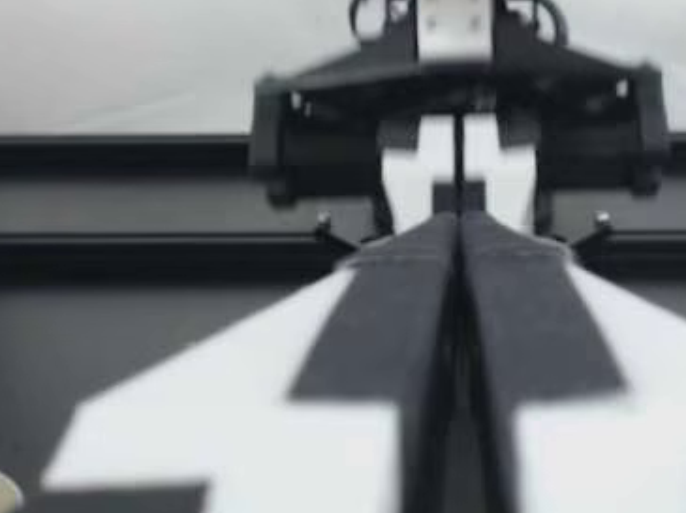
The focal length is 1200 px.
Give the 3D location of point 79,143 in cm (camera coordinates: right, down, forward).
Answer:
(-17.6, -7.6, 82.5)

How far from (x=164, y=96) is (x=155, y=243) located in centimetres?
17.8

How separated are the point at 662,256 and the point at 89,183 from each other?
14.72 inches

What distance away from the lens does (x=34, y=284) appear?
2.315ft

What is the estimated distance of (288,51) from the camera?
2.748 feet

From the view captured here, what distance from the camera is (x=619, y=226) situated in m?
0.729

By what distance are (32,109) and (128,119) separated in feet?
0.211

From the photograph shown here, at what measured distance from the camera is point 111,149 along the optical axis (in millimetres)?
823

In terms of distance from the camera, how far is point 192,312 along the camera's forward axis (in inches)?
26.37

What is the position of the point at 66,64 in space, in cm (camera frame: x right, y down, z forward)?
(-18.8, -13.2, 83.8)

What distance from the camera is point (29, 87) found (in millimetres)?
844

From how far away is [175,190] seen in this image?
78.5cm

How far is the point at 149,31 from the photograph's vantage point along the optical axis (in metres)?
0.829

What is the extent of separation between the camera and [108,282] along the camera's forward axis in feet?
2.306

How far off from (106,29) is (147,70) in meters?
0.039

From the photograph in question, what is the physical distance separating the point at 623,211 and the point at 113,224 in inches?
12.43

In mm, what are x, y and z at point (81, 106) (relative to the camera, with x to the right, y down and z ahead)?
(-181, -105, 852)
